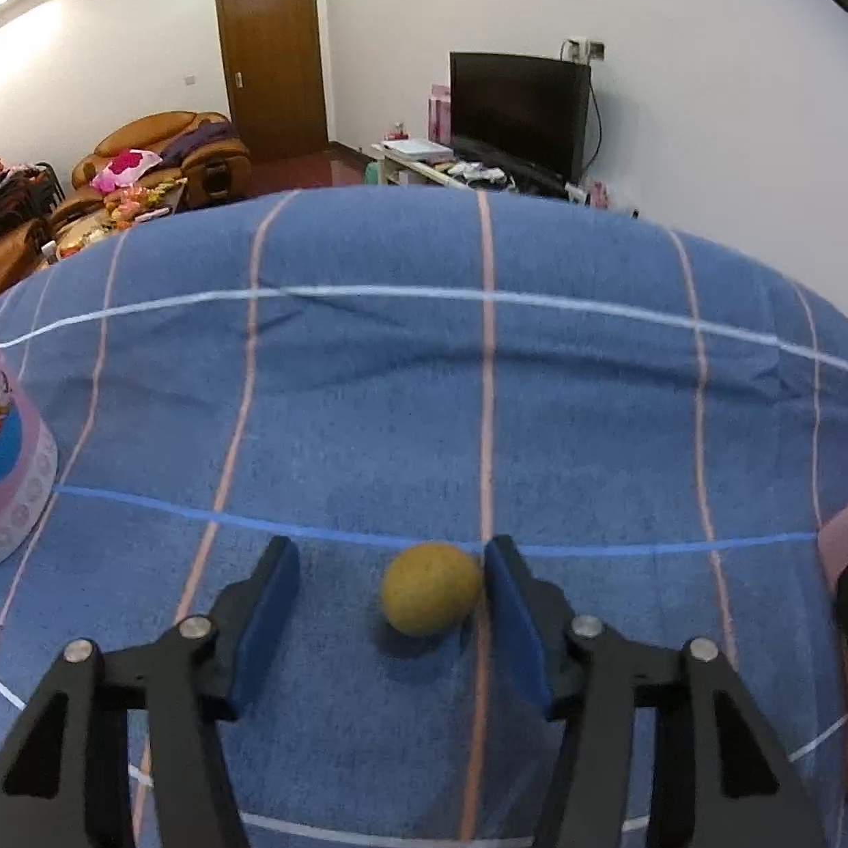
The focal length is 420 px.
- true width of the small round tan fruit at x=432, y=585: 0.027 metres
- sensor-to-television at x=519, y=110 distance: 1.092 metres
- measured distance the television at x=519, y=110 to the small round tan fruit at x=432, y=585: 1.634 metres
